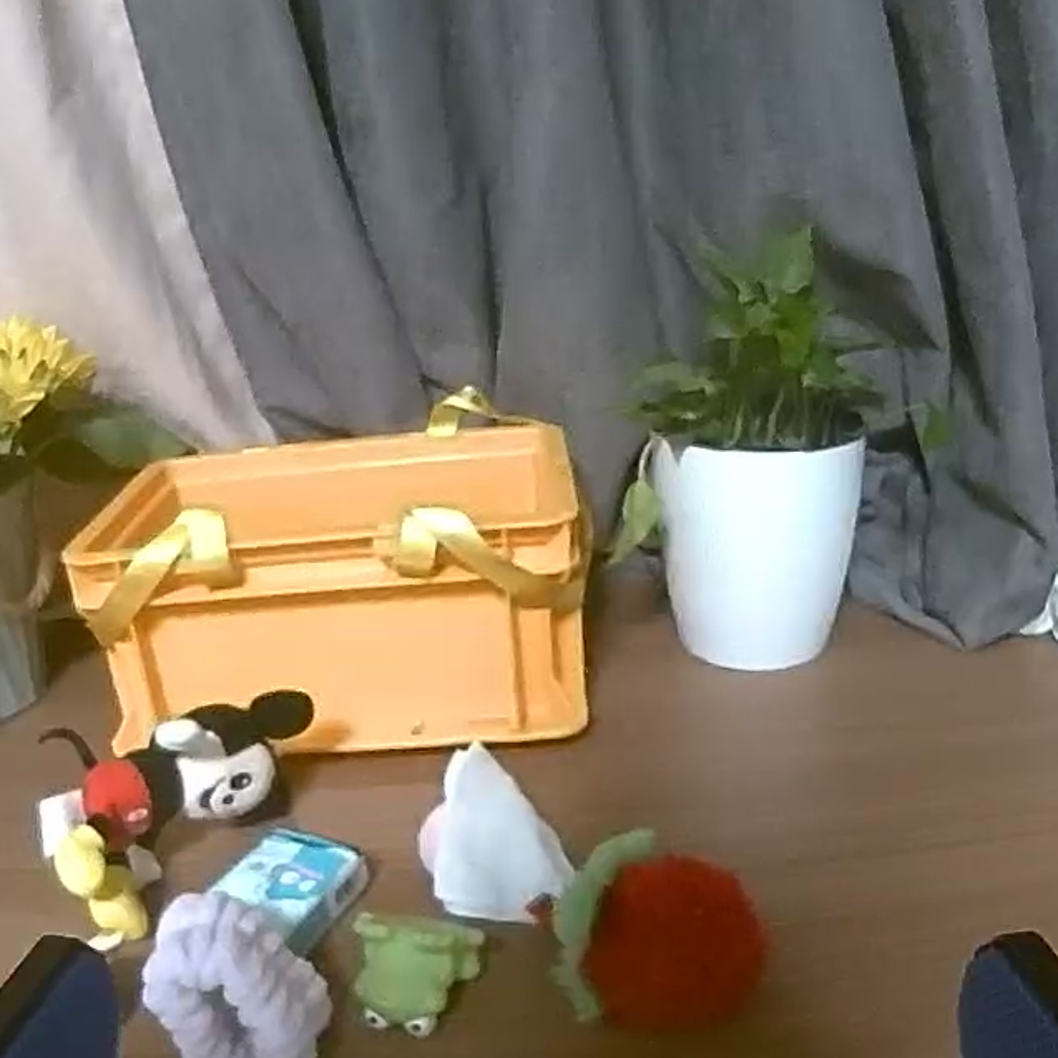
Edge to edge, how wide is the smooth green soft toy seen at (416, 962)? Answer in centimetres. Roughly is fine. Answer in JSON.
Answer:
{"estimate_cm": 5}
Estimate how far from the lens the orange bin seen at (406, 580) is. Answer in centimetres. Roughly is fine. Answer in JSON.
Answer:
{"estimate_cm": 52}
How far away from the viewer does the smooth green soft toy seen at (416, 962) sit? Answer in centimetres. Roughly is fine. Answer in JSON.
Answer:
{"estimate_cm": 38}
